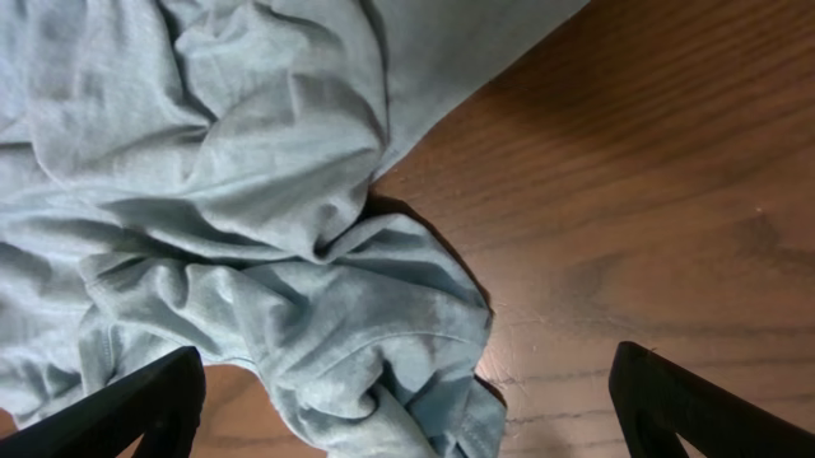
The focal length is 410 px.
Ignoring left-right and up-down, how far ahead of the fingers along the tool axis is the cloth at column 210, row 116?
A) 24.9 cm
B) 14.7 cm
B
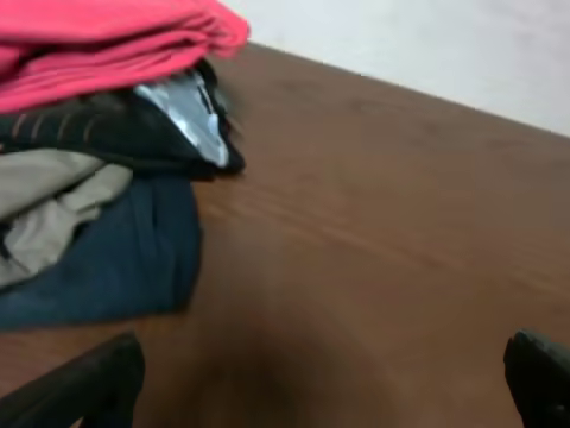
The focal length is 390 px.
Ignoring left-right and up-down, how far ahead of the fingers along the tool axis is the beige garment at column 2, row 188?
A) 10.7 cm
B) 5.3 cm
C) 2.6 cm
A
